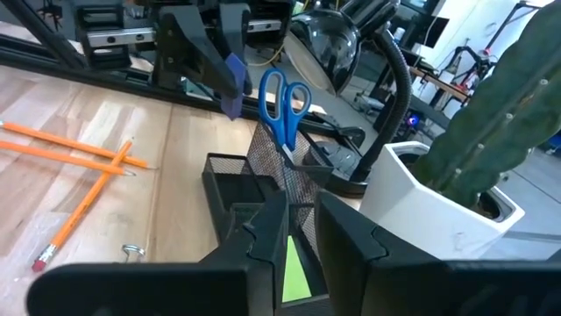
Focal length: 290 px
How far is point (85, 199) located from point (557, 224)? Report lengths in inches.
around 169.7 in

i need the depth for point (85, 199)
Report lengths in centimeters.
around 27.2 cm

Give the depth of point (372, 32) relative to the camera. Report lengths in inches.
around 15.1 in

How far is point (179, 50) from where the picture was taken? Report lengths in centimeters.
around 23.1 cm

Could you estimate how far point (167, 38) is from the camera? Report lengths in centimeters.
around 22.0 cm

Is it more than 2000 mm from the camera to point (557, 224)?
yes

